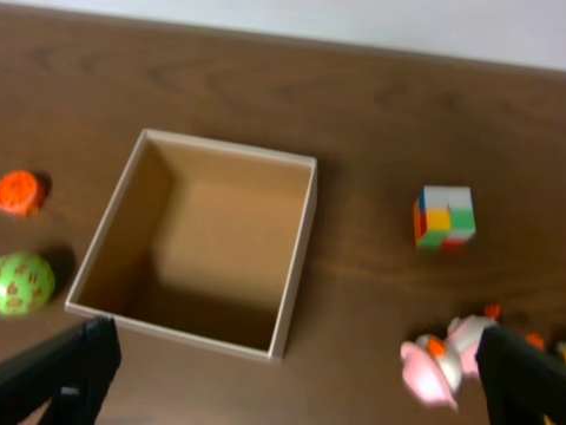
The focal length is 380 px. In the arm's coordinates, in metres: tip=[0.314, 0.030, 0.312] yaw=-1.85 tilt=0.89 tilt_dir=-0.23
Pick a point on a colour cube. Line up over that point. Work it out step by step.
Colour cube: pixel (443, 207)
Where the gripper would land: (317, 387)
Error right in the image ≈ 0.138 m
Error up in the image ≈ 0.169 m
Image right, in the arm's axes = (cos(yaw), sin(yaw)) = (cos(-1.85), sin(-1.85)) = (-0.276, -0.961)
Image up, in the arm's axes = (-sin(yaw), cos(yaw)) = (0.961, -0.276)
Move = error right · image right + error up · image up = 0.138 · (-0.276, -0.961) + 0.169 · (0.961, -0.276) = (0.124, -0.179) m
Target = tip + move = (0.314, 0.030) + (0.124, -0.179) = (0.438, -0.149) m
Length of the move = √(0.124² + (-0.179)²) = 0.218 m
Lined up to begin with (within 0.02 m)? 0.218 ≥ 0.02, so no
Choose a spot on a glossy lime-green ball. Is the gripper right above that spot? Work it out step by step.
Glossy lime-green ball: pixel (17, 279)
Where the gripper would land: (317, 387)
Error right in the image ≈ -0.295 m
Error up in the image ≈ 0.094 m
Image right, in the arm's axes = (cos(yaw), sin(yaw)) = (cos(-1.85), sin(-1.85)) = (-0.276, -0.961)
Image up, in the arm's axes = (-sin(yaw), cos(yaw)) = (0.961, -0.276)
Move = error right · image right + error up · image up = -0.295 · (-0.276, -0.961) + 0.094 · (0.961, -0.276) = (0.172, 0.258) m
Target = tip + move = (0.314, 0.030) + (0.172, 0.258) = (0.486, 0.288) m
Length of the move = √(0.172² + 0.258²) = 0.310 m
Lined up (within 0.02 m)? 0.310 ≥ 0.02, so no
